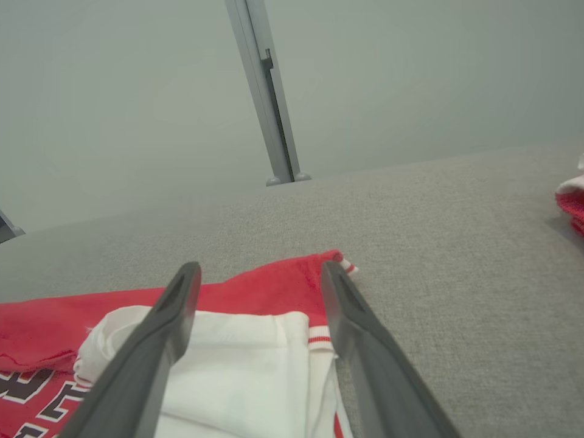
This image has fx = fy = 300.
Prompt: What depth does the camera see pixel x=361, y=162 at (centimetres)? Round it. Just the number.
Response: 71

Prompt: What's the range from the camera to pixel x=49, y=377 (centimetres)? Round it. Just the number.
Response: 19

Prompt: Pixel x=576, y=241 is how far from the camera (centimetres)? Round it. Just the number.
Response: 21

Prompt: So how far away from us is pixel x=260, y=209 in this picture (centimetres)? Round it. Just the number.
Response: 34

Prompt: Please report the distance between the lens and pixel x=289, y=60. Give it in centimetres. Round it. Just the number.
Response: 62

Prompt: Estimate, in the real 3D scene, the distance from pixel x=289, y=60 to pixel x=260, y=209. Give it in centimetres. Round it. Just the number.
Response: 41

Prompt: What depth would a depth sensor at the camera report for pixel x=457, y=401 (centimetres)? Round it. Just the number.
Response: 14

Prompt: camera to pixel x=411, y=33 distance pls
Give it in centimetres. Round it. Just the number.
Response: 57

